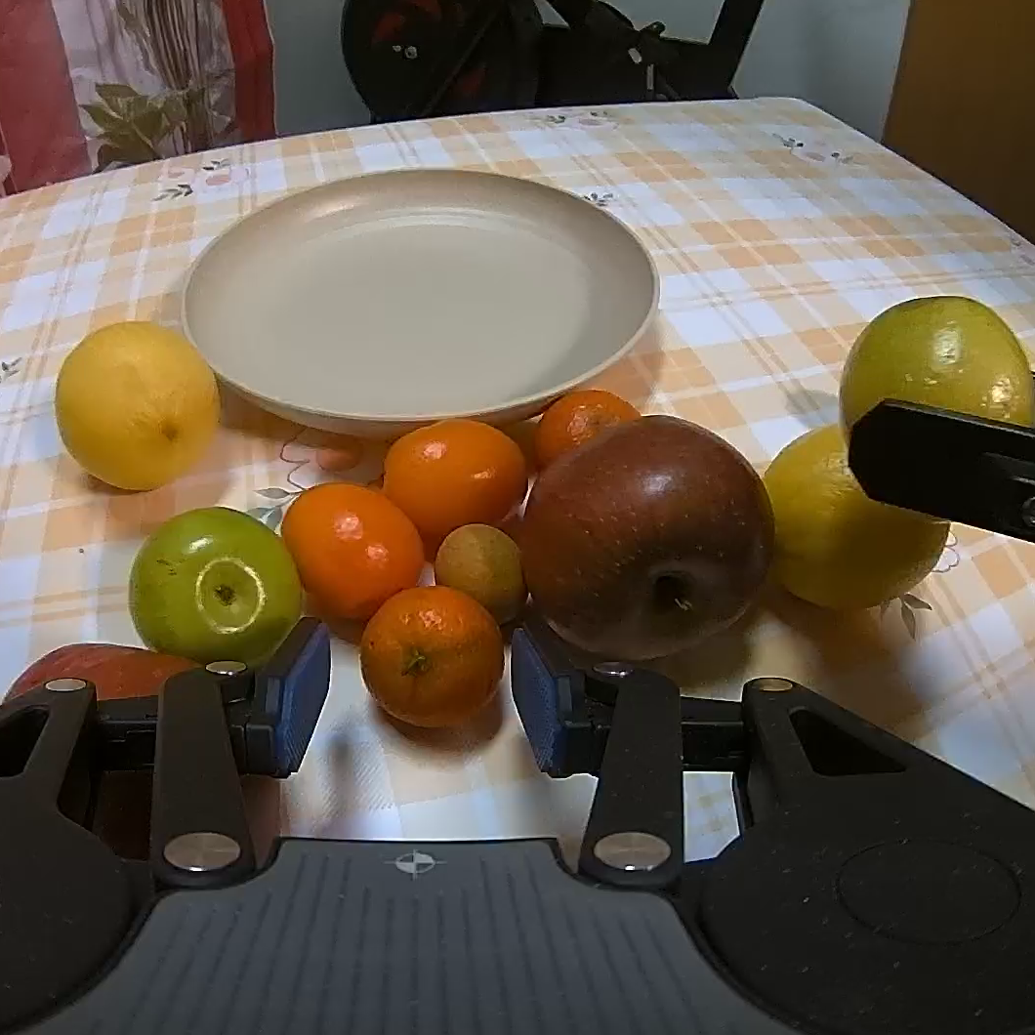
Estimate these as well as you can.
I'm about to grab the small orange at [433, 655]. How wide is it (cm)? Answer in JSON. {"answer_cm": 4}
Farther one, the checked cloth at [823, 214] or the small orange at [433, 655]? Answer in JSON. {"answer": "checked cloth"}
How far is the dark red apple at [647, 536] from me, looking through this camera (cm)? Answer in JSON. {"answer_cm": 16}
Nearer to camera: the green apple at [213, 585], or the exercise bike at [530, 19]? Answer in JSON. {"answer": "green apple"}
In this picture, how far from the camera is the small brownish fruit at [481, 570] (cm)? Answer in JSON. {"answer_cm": 19}
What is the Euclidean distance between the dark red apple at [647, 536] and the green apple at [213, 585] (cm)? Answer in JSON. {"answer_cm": 10}
